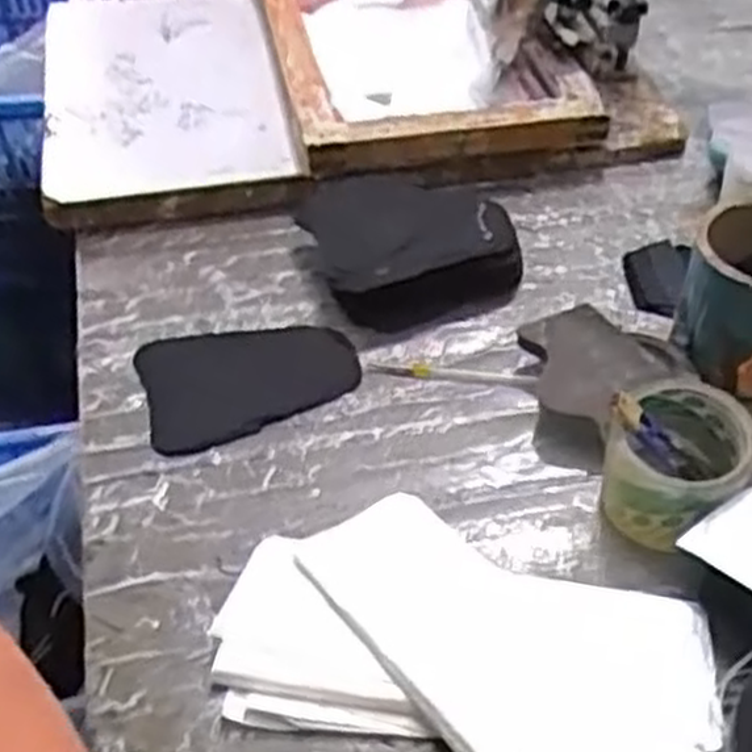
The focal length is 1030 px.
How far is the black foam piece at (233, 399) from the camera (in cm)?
72.5
